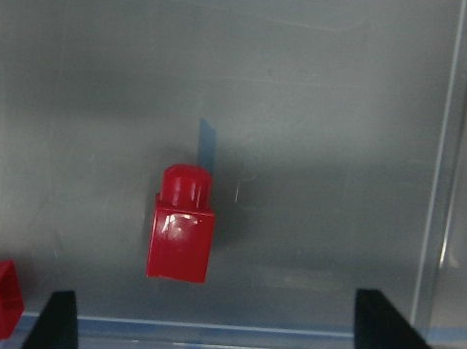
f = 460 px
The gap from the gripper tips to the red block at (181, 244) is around 7.7 centimetres.
